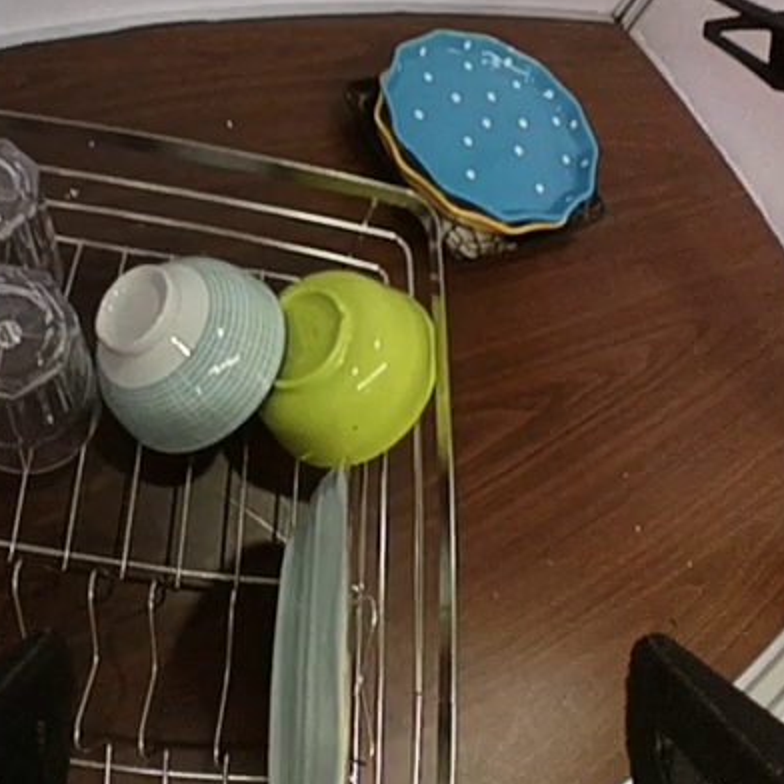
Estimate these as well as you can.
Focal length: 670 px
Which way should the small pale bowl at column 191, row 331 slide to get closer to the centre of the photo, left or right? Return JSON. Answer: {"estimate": "right"}
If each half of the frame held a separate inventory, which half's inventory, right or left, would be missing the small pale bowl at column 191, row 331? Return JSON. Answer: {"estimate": "right"}
